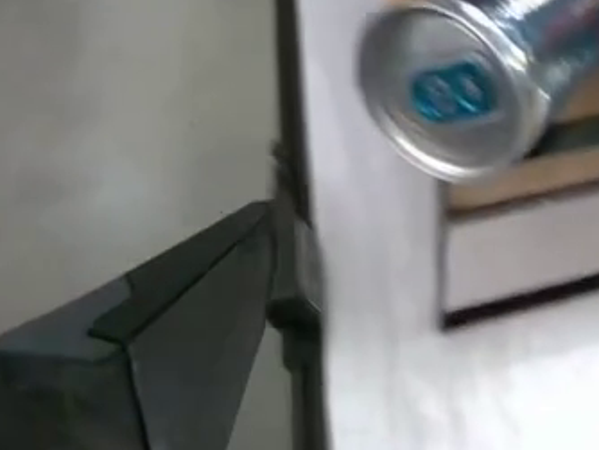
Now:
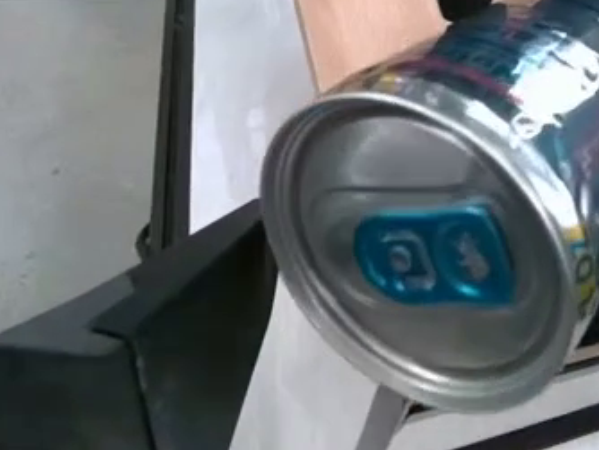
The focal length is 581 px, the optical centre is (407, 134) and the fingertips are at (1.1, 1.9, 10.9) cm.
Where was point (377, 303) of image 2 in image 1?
[425, 128]
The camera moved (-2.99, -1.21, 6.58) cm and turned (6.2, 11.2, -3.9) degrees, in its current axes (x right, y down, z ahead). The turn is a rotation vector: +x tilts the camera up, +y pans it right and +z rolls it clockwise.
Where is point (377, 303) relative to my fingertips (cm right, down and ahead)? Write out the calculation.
Same point in image 1: (425, 128)
Lens distortion: small
With the camera's turn undone = (425, 128) rotated by (-6.2, -11.2, 3.9) degrees = (309, 189)
Disparity in y = 189 - 303 = -114 px
Pixels from centre = 189 - 134 = 55 px
Depth = (focal length × move down - pixels from centre × move ahead) / disparity = (581 × (-1.21) - 55 × 6.58) / (-114) = (-703.01 - 361.9) / (-114) = -1064.91 / (-114) = 9.3 cm
Right of the camera = (x - centre x) × depth / focal length = (377 - 407) × 9.3 / 581 = -0.5 cm
Down from the camera = (y - centre y) × depth / focal length = (303 - 134) × 9.3 / 581 = 2.7 cm
From the fingertips = (right, down, depth) - fingertips = (-0.5, 2.7, 9.3) - (1.1, 1.9, 10.9) = (-1.6, 0.8, -1.6) cm
Is that point where the fingertips would close? yes
